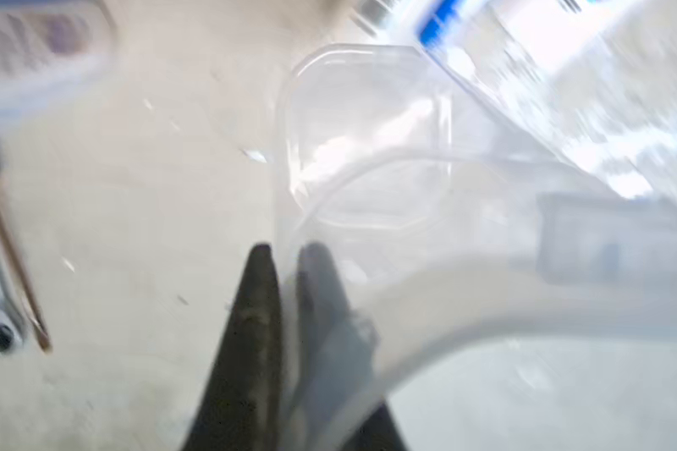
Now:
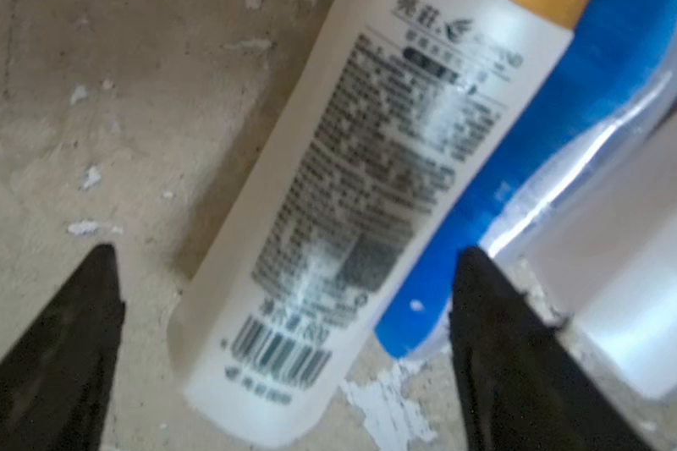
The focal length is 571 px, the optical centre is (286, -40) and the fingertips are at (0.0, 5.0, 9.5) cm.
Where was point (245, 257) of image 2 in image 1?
out of view
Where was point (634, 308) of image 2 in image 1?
[525, 4]
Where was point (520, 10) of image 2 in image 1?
out of view
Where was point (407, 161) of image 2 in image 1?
out of view
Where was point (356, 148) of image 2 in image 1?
out of view
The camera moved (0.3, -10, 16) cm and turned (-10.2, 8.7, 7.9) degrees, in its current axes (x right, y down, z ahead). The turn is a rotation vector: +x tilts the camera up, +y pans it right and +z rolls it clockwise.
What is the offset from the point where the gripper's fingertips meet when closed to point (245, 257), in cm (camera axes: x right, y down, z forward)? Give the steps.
Match in image 1: out of view, so can't triangulate
Estimated depth ≈ 11.3 cm
Right of the camera ≈ -0.8 cm
Down from the camera ≈ 5.5 cm
From the fingertips = (right, down, depth) − fingertips = (-0.8, 5.5, 11.3) − (0.0, 5.0, 9.5) = (-0.8, 0.5, 1.8) cm
Would the fingertips close on that exact spot? maybe
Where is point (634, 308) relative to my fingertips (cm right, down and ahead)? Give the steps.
Match in image 1: (525, 4)
Lens distortion: small
With the camera's turn undone = (525, 4) rotated by (10.2, -8.7, -7.9) degrees = (427, -124)
Parallax in y = -124 − 308 = -432 px
Pixels from centre = -124 − (-40) = -84 px
Depth = (focal length × move down − pixels from centre × move ahead) / parallax = (571 × (-10) − (-84) × 16) / (-432) = (-5710 − (-1344)) / (-432) = -4366 / (-432) = 10.1 cm
Right of the camera ≈ 6.2 cm
Down from the camera ≈ 5.8 cm
From the fingertips = (right, down, depth) − fingertips = (6.2, 5.8, 10.1) − (0.0, 5.0, 9.5) = (6.2, 0.8, 0.6) cm
Would the fingertips close on that exact spot? no
